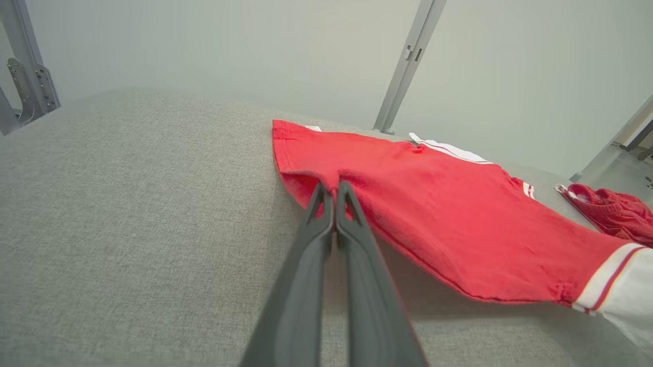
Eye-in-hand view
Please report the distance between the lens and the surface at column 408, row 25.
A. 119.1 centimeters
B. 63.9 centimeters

B

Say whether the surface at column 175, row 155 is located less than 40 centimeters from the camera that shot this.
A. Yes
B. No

A

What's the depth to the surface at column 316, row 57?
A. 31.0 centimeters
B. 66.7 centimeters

B

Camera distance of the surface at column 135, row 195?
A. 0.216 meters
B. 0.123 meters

A

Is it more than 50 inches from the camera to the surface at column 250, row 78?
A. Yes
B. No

B

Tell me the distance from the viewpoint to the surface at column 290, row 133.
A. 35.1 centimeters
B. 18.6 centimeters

A

